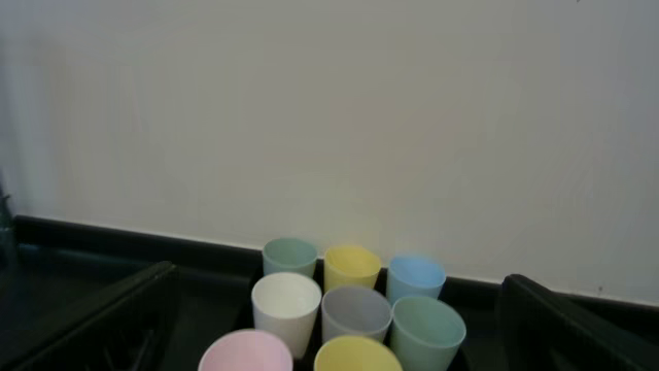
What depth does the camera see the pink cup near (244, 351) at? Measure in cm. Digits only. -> 31.2
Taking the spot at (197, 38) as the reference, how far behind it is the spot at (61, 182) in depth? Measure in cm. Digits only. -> 10.1
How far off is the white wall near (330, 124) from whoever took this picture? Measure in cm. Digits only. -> 45.8
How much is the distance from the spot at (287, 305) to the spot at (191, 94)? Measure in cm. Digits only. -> 32.3
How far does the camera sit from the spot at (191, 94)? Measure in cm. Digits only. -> 47.9
